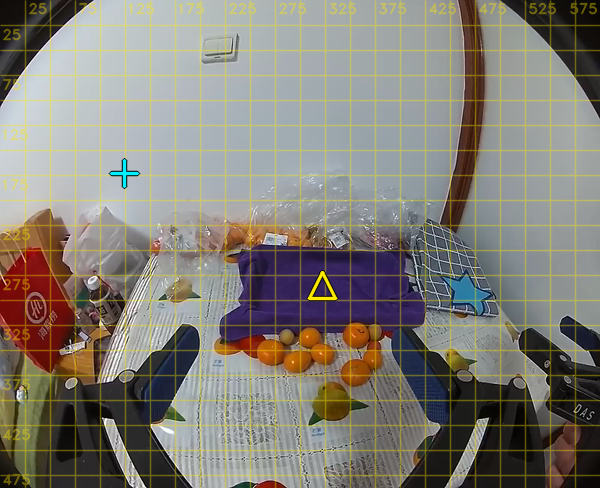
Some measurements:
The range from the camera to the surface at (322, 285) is 477 mm.
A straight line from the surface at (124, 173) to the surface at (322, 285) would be 630 mm long.
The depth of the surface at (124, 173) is 495 mm.
